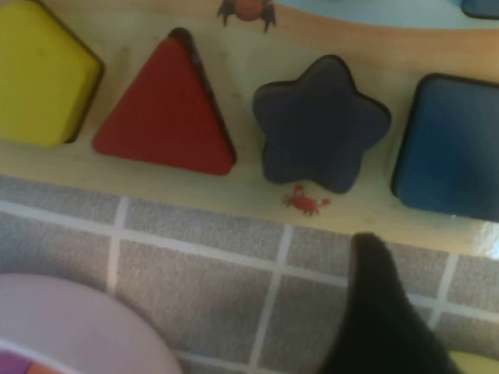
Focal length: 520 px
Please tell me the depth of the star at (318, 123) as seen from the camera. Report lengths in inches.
5.1in
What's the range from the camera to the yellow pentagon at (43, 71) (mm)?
130mm
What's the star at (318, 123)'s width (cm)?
3.2cm
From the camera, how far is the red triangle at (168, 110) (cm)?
13.1cm
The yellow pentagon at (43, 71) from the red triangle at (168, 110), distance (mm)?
32mm
